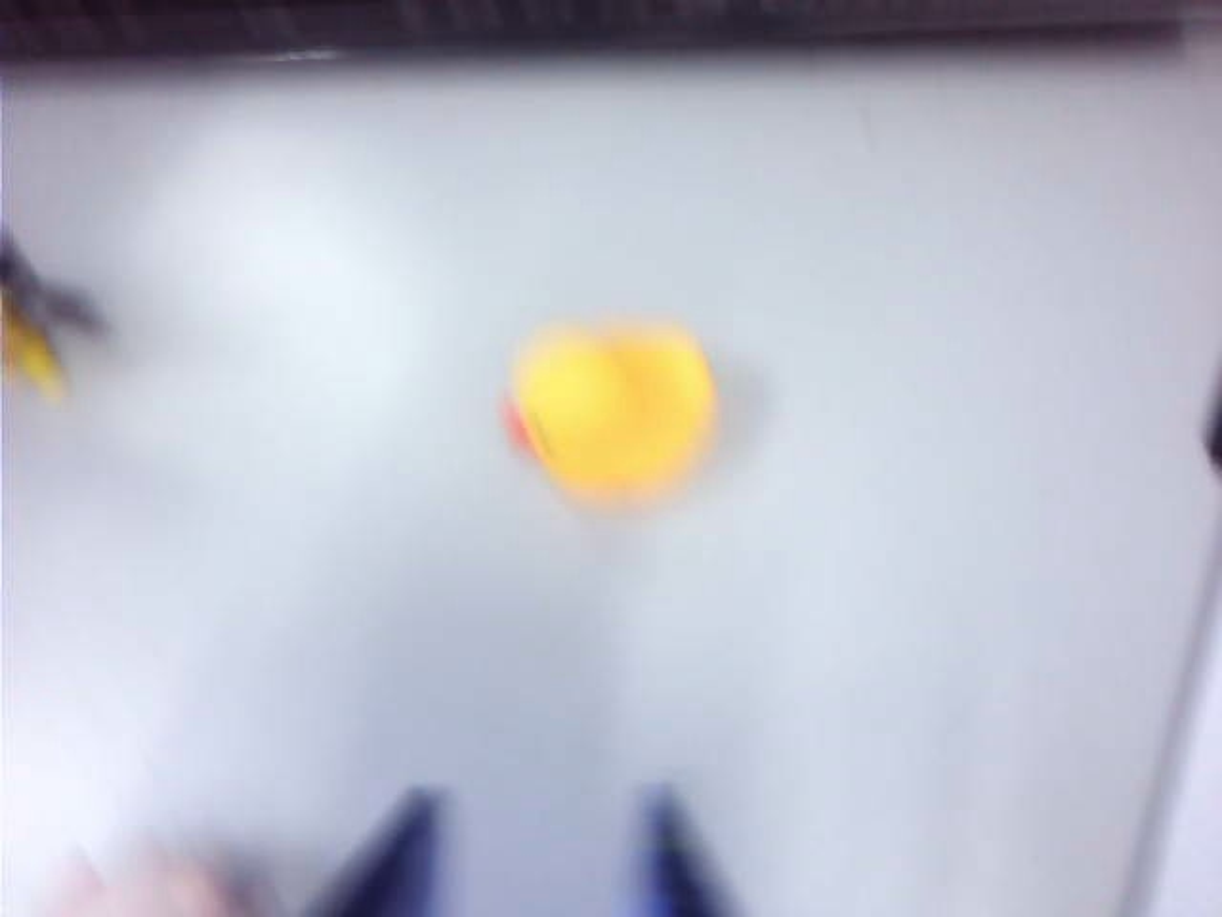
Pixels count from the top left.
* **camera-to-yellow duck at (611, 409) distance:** 20cm.
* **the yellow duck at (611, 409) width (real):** 5cm.
